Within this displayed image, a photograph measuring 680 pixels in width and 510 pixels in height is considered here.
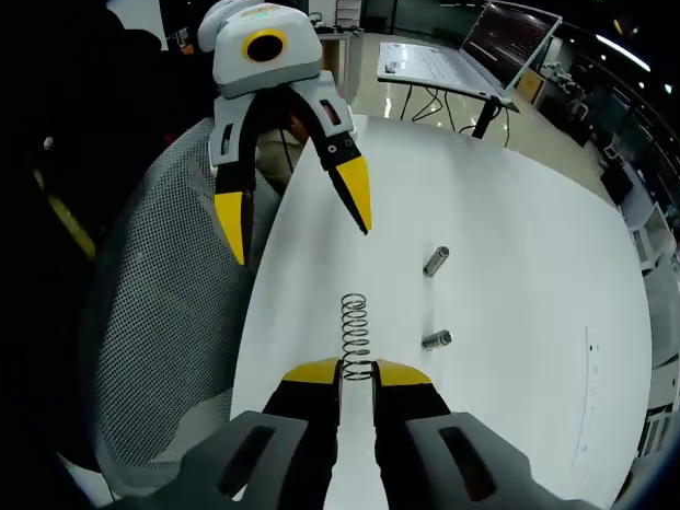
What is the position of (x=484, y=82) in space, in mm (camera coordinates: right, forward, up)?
(288, 306, 359)

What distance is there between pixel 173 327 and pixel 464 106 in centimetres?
299.7

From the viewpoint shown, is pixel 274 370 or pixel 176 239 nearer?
pixel 176 239

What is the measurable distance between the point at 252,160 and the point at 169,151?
13.0 cm

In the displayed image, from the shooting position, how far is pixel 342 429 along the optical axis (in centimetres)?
20.1

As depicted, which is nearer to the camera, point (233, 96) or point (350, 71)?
point (233, 96)

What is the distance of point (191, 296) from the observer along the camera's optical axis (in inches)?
8.71

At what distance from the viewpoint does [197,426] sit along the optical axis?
0.173m

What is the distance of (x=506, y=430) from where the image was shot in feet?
0.579

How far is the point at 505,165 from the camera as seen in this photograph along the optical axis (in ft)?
1.309

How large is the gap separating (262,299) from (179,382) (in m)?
0.149

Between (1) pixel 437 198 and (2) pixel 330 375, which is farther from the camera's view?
(1) pixel 437 198

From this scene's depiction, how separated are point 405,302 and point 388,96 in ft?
8.339

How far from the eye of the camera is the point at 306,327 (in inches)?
10.10

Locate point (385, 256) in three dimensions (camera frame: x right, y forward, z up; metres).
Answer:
(0.060, 0.297, -0.002)

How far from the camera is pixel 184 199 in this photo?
0.210 meters

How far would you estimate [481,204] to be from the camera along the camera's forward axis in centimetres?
34.2

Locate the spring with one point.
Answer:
[356,333]
